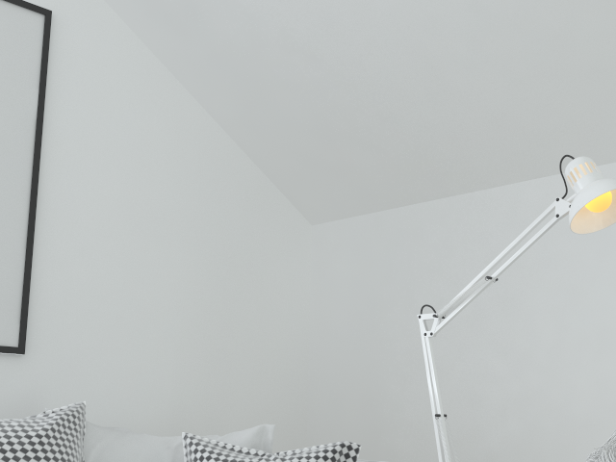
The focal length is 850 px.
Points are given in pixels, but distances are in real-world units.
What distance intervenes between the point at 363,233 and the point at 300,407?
70cm

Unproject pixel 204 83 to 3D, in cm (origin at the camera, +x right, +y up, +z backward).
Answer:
(-36, 51, -300)

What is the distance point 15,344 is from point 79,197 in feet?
1.65

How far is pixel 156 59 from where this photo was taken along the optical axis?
299 centimetres

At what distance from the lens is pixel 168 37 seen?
2.89 metres

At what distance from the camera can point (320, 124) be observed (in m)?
2.90

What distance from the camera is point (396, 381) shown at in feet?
9.65

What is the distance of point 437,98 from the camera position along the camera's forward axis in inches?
102

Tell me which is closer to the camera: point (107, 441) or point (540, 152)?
point (107, 441)

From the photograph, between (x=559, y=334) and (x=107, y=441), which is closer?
(x=107, y=441)

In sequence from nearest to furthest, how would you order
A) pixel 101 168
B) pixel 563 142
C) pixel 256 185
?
pixel 563 142, pixel 101 168, pixel 256 185

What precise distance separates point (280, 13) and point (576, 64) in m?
0.88

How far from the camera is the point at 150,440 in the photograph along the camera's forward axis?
88.8 inches

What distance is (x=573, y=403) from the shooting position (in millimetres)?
2437

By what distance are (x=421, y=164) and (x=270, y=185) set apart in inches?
26.7

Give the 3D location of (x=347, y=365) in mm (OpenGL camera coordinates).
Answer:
(148, -496, -3126)

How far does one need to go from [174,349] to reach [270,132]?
833 millimetres

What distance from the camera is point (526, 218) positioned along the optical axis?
2667mm

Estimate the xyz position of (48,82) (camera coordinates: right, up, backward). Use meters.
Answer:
(-0.80, 0.46, -2.70)

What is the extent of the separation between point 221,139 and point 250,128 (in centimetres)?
13

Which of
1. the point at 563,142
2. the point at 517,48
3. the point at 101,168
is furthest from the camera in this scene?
the point at 101,168

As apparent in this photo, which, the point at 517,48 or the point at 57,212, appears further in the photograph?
the point at 57,212

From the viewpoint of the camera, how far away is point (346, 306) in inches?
125
